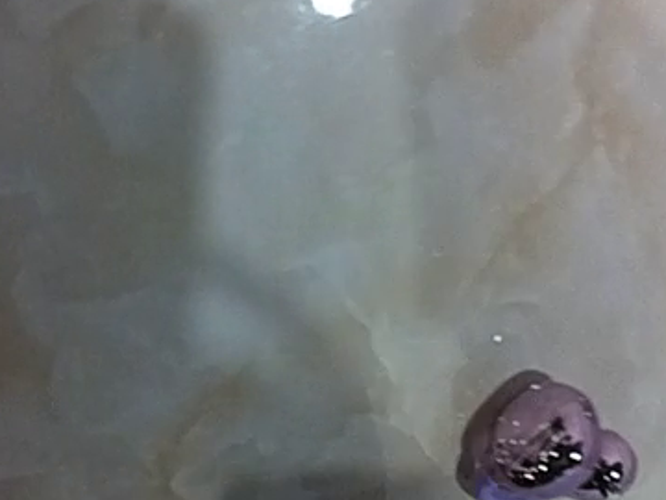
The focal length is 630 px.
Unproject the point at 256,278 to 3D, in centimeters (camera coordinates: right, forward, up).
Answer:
(-1.0, 8.4, -0.4)

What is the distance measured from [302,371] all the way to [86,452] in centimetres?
3.5

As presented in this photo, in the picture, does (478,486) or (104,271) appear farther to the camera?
(478,486)

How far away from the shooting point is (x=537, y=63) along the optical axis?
83mm

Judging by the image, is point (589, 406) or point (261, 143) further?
point (589, 406)

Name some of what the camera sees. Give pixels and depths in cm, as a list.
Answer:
- glossy lavender earbud (541,445): 9.6 cm
- table (239,89): 7.7 cm

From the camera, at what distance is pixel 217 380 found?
0.088 metres

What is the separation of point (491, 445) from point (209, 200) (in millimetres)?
61

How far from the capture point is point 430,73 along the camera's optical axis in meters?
0.081

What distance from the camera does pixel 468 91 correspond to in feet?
0.271

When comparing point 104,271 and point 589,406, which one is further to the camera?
point 589,406

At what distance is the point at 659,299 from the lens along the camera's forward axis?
0.327ft

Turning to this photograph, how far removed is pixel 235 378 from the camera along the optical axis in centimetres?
8.8

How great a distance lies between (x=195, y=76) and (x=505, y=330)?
5.9 centimetres

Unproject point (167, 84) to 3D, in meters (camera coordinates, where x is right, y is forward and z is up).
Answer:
(-0.020, 0.075, 0.021)

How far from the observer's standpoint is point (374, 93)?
3.16 inches

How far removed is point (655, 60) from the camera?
0.087 metres

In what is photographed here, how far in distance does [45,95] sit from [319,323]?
0.157ft
